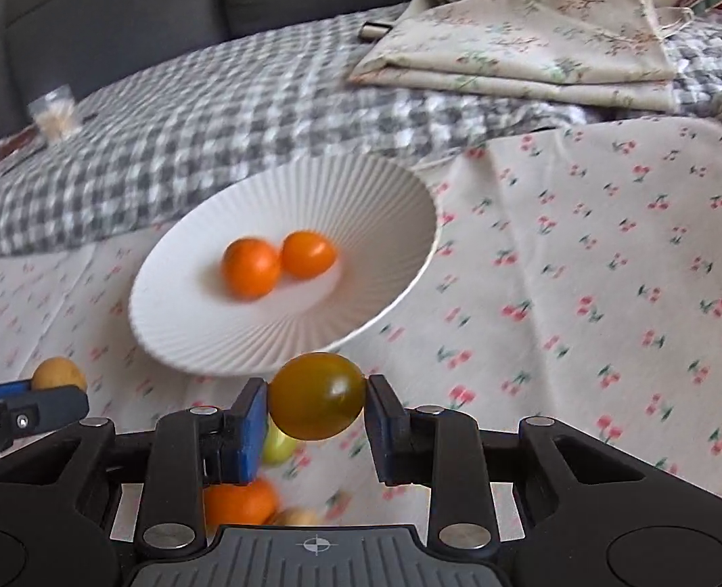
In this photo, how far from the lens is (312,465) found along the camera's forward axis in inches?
9.67

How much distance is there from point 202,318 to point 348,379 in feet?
0.695

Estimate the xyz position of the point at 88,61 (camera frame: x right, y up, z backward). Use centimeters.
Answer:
(-57.2, 48.9, -87.7)

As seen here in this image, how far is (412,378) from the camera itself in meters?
0.267

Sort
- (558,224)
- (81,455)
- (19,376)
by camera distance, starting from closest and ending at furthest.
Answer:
(81,455), (558,224), (19,376)

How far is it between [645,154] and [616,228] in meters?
0.082

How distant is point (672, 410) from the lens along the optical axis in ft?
0.671

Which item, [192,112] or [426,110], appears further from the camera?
[192,112]

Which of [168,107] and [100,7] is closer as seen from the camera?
[168,107]

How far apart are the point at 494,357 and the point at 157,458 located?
0.216 metres

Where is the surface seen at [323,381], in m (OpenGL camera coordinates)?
(-0.010, -0.024, -0.134)

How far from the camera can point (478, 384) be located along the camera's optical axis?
254mm

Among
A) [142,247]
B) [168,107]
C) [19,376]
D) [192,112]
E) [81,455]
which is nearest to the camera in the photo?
[81,455]

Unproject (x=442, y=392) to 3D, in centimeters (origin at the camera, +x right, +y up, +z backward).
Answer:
(4.3, -5.1, -25.6)

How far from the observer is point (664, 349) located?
0.228 metres

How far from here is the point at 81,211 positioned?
19.04 inches

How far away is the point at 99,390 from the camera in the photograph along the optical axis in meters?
0.323

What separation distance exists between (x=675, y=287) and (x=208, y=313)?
294 millimetres

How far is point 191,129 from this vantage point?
482 mm

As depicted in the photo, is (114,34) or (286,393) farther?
(114,34)

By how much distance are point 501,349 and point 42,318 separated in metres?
0.407

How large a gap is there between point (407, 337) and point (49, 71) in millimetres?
1083

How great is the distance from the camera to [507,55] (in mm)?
410
